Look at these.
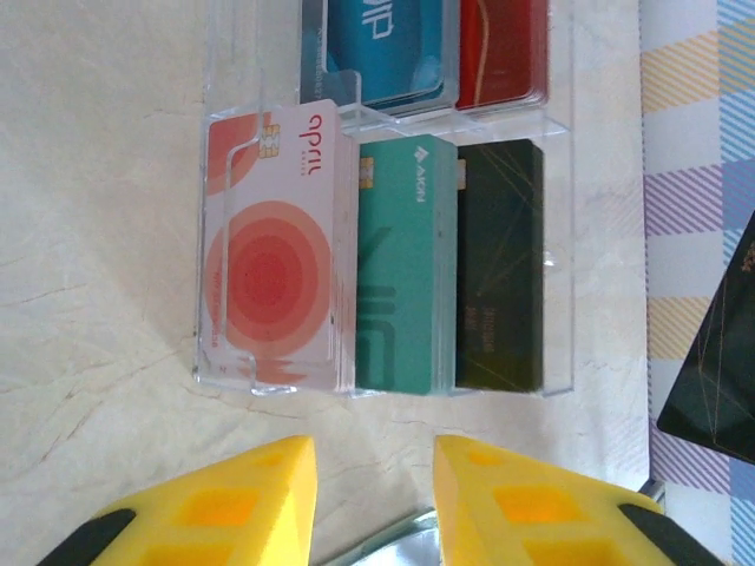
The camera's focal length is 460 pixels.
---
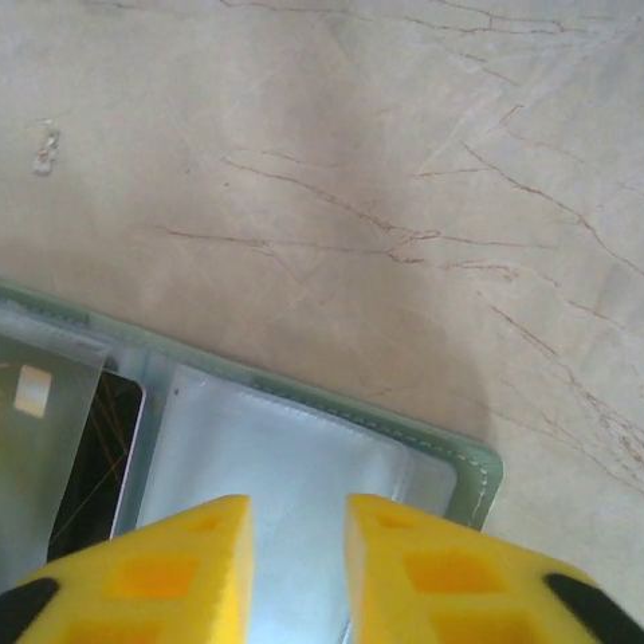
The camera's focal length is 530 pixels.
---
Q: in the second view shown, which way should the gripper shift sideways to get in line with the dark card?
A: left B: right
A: A
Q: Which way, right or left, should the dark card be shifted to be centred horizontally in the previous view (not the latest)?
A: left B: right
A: A
